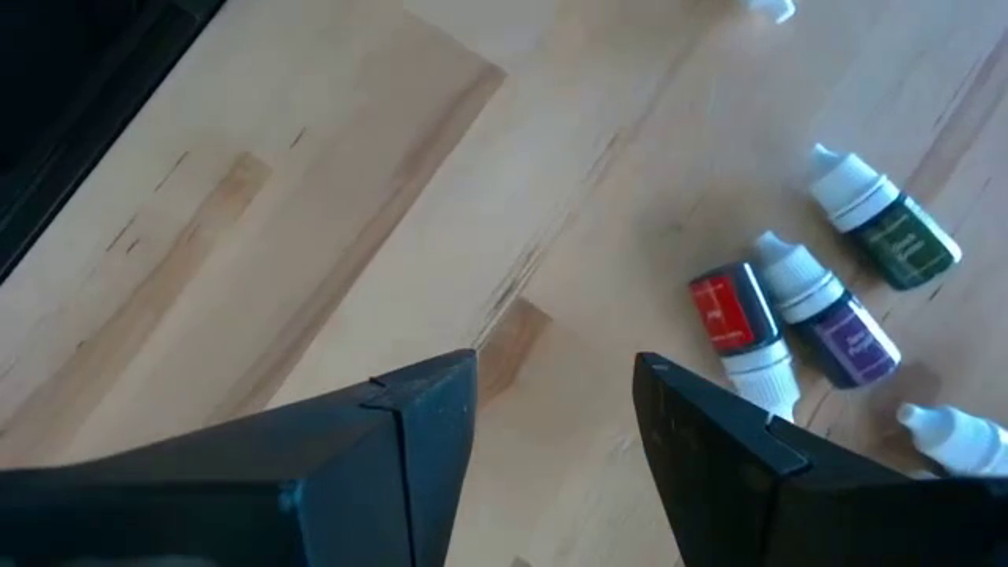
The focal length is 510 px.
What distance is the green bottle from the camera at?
Close to 14.1 centimeters.
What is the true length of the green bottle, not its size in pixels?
I'd guess 4.7 centimeters.
